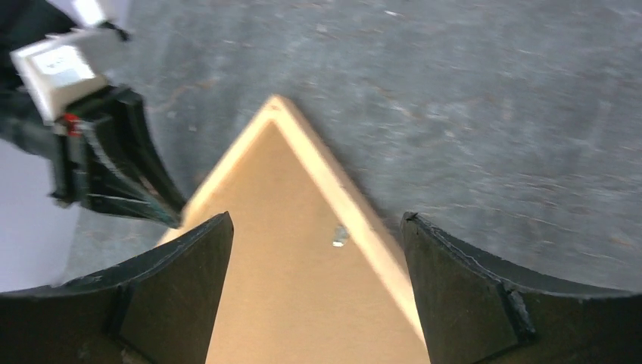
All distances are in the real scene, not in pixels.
Measured point to point, the spot at (194, 148) and the spot at (367, 182) are 8 inches apart.
Of the spot at (82, 288) and the spot at (367, 182), the one in front from the camera's view is the spot at (82, 288).
The actual distance between the spot at (382, 55) and the spot at (82, 288) is close to 9 inches.
From where the picture was taken, the spot at (393, 191) is about 9 inches away.
Along the camera's viewing axis, the spot at (245, 196) is 12 inches out.
Going straight from the spot at (245, 196) to the spot at (393, 191) covers 6 inches.
